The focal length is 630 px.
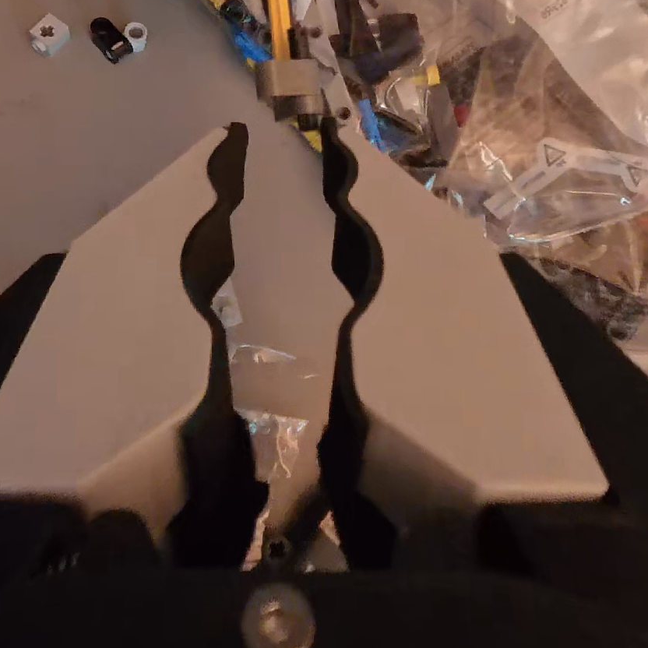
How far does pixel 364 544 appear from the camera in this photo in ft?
0.638

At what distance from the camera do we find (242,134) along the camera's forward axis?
128 mm

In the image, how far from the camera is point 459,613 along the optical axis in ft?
0.188

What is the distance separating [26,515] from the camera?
64 millimetres

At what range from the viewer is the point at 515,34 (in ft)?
0.735

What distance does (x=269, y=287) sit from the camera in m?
0.210

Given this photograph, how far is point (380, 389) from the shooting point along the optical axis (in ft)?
0.254
